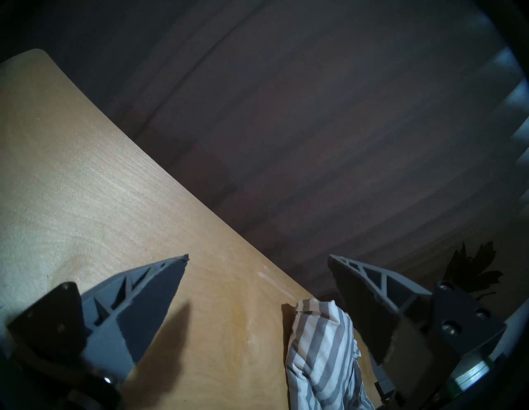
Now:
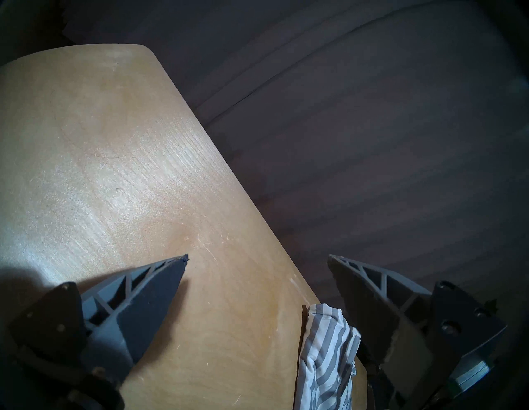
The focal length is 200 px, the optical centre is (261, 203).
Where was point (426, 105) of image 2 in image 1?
[381, 54]
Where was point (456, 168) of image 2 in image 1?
[425, 117]
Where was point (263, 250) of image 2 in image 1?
[215, 249]
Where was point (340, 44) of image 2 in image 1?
[276, 4]
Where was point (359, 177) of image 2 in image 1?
[324, 145]
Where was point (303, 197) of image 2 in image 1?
[271, 178]
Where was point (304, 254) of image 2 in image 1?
[285, 237]
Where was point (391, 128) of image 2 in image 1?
[348, 85]
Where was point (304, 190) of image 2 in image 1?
[270, 170]
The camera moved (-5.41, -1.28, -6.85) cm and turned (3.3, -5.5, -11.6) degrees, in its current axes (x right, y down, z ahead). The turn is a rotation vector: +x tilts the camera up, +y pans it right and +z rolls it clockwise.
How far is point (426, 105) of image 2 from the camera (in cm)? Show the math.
In image 1: (381, 54)
Lens distortion: too large to triangulate
Estimated depth ≈ 62.0 cm
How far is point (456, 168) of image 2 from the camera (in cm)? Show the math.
In image 1: (425, 117)
Lens distortion: too large to triangulate
Estimated depth ≈ 68.3 cm
